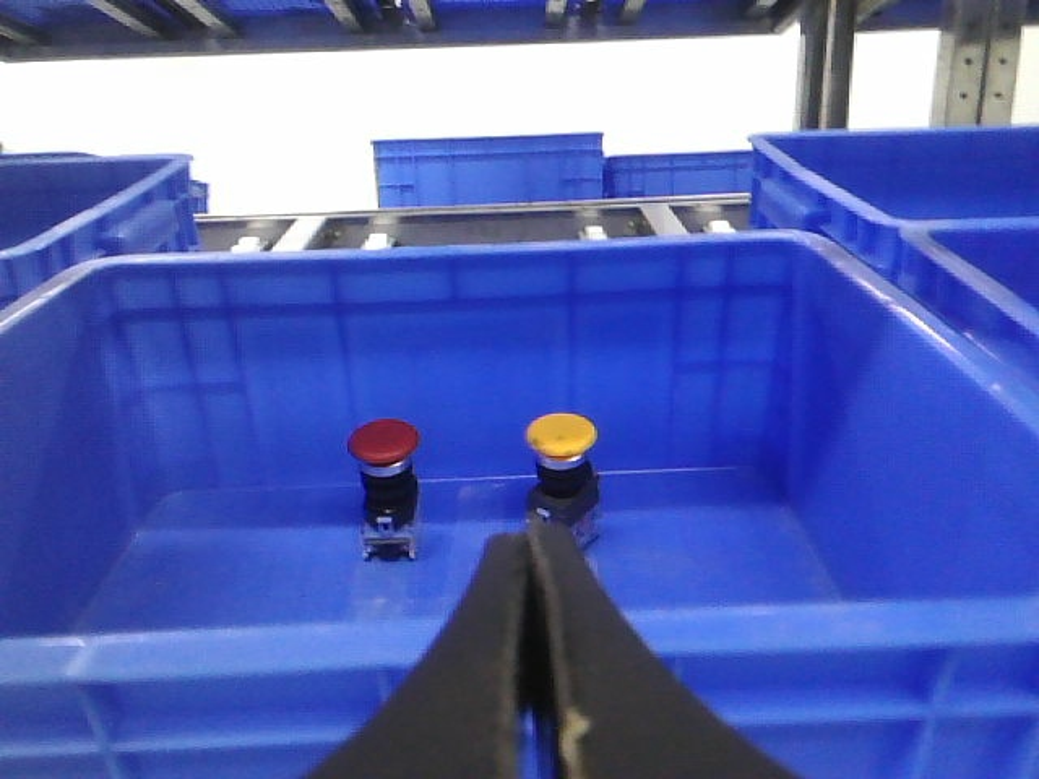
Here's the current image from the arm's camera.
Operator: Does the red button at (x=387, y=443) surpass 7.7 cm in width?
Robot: no
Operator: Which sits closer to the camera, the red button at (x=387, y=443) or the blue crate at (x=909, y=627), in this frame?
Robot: The nearer one is the blue crate.
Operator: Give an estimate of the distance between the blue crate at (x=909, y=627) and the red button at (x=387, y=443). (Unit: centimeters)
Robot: Straight line: 29.7 cm.
